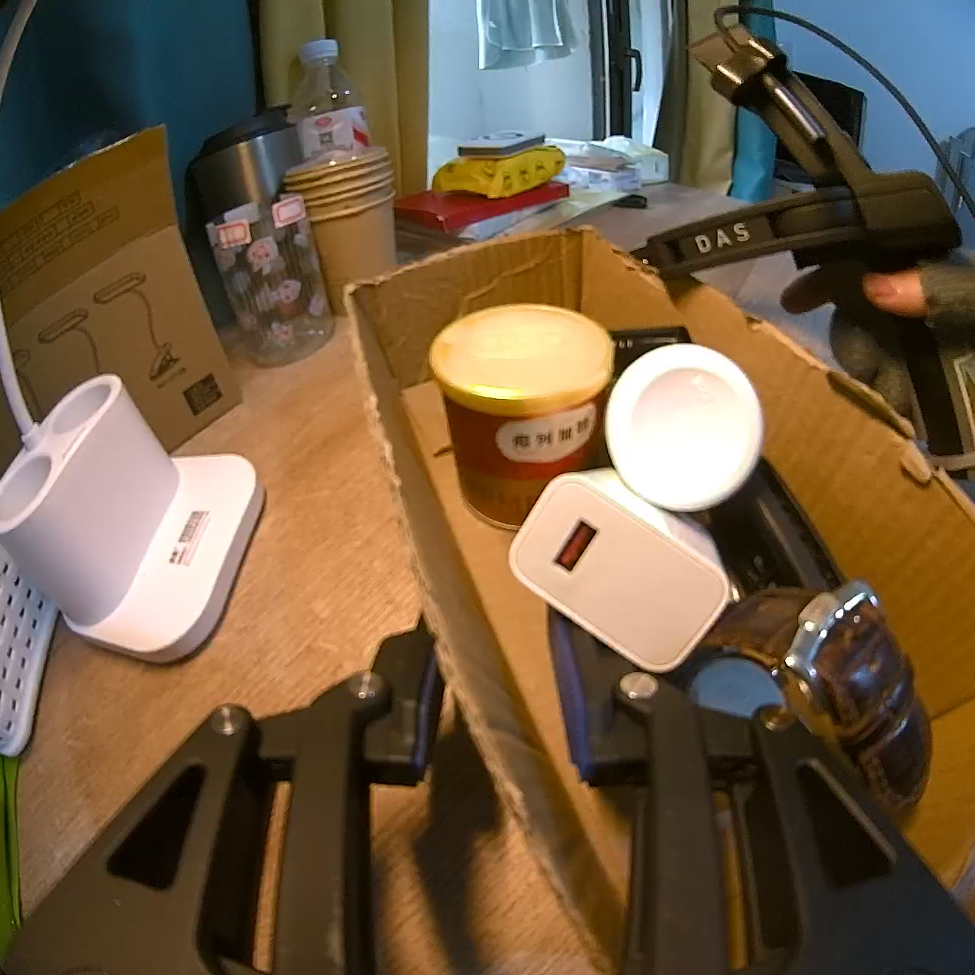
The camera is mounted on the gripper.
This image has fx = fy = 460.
To keep a tool well away from the wristwatch near (834, 658), on which side of the white charger near (630, 570) should it wait, right or left in the image? -> left
Would the white charger near (630, 570) need a longer hook than the wristwatch near (834, 658) to pull it in to the camera? -> yes
Would an on-camera flash light the white charger near (630, 570) more strongly than the wristwatch near (834, 658)? -> no
Were the wrist camera rolled upside down about its lens axis, would the wristwatch near (834, 658) show up to the left or right of the white charger near (630, 570)? -> left
